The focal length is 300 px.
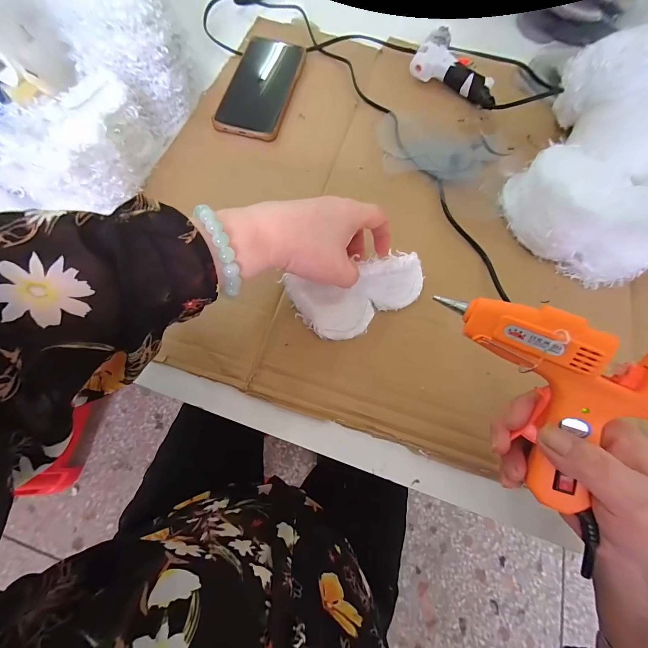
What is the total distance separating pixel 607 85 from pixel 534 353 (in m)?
0.377

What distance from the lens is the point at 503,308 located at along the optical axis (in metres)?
0.186

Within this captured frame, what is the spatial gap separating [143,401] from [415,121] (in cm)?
108.8

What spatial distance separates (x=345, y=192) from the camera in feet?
1.164

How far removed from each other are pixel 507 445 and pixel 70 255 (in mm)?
273

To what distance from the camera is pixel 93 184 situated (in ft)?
0.987

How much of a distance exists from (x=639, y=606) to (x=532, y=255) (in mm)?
290

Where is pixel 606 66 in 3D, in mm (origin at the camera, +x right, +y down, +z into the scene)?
(311, -284, 334)

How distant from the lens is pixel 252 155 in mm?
359

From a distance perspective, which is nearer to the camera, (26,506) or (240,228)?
(240,228)

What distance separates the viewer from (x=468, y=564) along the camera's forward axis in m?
0.905

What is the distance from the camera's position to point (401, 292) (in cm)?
29.6

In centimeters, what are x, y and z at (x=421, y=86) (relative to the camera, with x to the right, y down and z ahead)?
(13.5, -32.9, 42.0)

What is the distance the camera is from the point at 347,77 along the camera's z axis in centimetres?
41.6

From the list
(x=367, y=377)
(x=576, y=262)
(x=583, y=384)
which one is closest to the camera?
(x=583, y=384)

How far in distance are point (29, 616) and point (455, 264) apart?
1.333 ft

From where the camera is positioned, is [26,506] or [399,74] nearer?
[399,74]

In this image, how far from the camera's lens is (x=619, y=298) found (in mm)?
317

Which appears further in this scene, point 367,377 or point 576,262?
point 576,262

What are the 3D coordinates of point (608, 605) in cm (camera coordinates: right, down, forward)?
(18.8, 18.6, 20.0)

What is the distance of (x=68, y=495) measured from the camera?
931 millimetres

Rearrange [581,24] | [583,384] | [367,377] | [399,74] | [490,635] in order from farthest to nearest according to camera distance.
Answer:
[490,635]
[581,24]
[399,74]
[367,377]
[583,384]

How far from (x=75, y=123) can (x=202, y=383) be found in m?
0.294
